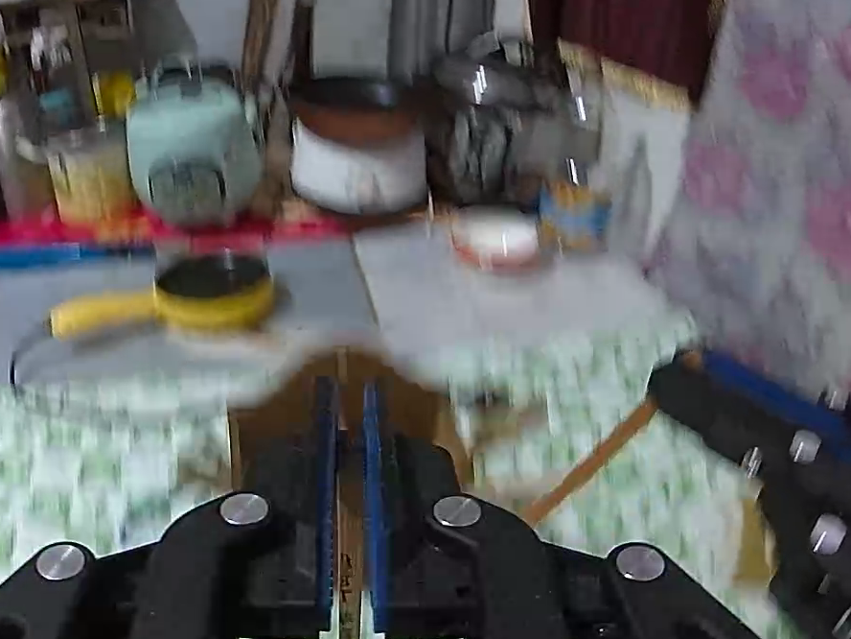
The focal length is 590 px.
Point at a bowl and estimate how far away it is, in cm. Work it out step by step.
Pixel: (499, 240)
Edges: (450, 240), (540, 240)
Span in the image = 540 - 450 = 90 px
True span ~ 12.6 cm
Depth = focal length * true span / span in the image = 590 * 12.6 / 90 = 82.6 cm
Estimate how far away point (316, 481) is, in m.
0.085
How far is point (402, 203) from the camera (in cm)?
93.1
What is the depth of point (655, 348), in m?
0.625
